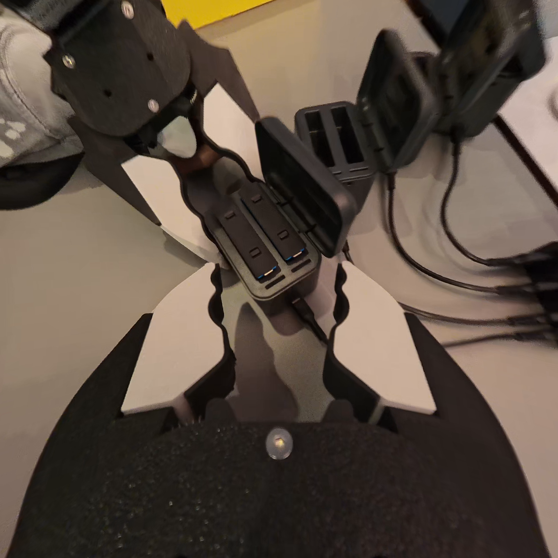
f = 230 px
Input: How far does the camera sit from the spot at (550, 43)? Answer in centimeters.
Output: 24.8 centimeters
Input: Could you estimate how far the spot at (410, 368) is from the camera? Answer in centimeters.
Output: 6.9 centimeters
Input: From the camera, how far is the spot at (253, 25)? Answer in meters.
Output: 0.310 meters
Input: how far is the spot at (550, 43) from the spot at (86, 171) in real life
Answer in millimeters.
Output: 505 millimeters
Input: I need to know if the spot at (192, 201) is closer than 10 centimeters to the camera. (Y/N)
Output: N
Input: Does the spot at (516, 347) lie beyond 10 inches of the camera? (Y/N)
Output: N
